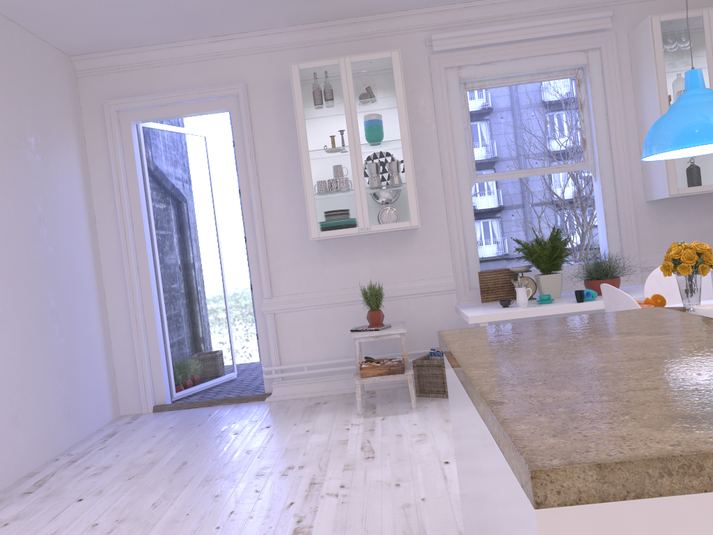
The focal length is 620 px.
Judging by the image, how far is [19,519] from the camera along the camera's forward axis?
303 centimetres

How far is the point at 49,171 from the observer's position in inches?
174

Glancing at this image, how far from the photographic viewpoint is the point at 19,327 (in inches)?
152

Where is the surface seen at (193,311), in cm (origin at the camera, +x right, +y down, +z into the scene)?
(-148, 40, 564)

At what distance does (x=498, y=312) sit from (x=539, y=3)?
257cm

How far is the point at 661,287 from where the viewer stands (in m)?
3.69

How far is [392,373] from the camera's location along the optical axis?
13.7 feet

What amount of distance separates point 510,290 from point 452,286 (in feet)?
1.61

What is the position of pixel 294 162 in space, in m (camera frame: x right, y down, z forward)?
(-0.50, -0.84, 4.96)

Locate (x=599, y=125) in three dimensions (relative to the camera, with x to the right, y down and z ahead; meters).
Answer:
(1.93, -1.13, 4.89)

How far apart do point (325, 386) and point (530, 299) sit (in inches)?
69.1

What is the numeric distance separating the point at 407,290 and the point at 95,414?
2573 mm

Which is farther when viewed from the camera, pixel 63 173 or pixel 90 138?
pixel 90 138

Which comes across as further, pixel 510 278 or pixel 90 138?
pixel 90 138

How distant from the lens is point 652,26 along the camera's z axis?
442 centimetres

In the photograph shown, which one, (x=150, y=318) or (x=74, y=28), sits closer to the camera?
(x=74, y=28)

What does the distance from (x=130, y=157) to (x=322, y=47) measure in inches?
71.0

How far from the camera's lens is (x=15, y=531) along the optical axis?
2.89 meters

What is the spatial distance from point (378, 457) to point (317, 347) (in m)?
1.78

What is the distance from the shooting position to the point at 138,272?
16.7 feet

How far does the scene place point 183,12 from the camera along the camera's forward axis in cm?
437
